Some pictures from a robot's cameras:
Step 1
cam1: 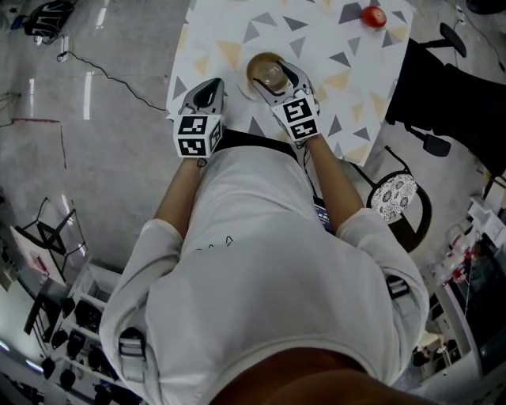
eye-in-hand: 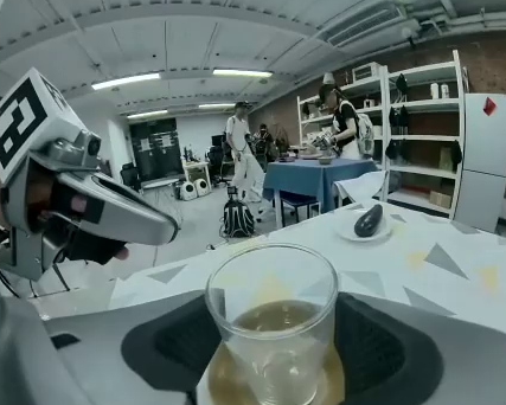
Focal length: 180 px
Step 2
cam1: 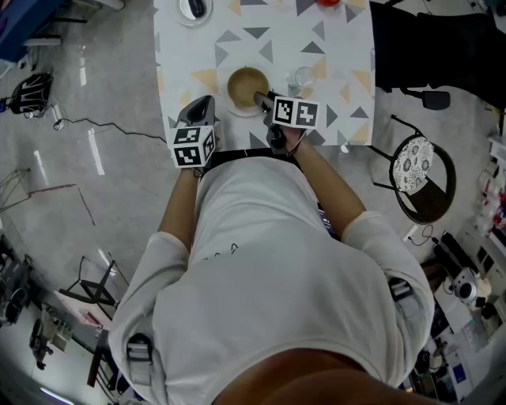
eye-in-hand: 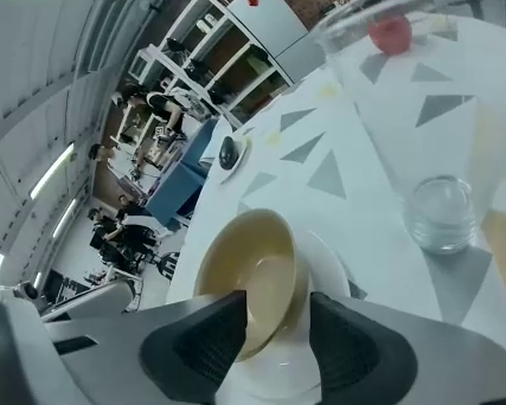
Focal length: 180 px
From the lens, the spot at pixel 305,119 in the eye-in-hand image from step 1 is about 3.59 m away.
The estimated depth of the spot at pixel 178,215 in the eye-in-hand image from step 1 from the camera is 3.05 m.
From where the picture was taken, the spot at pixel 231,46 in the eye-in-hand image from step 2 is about 2.15 m away.
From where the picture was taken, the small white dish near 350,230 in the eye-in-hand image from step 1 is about 0.35 m away.
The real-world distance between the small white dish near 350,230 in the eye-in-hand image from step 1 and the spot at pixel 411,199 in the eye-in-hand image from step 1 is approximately 2.43 m.
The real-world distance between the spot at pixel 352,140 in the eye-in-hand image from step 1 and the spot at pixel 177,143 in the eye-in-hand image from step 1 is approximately 5.62 m.
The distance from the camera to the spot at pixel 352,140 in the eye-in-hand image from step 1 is 1.52 m.
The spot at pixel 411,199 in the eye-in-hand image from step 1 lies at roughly 1.86 m from the camera.
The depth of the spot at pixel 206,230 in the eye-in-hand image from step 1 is 2.32 m.
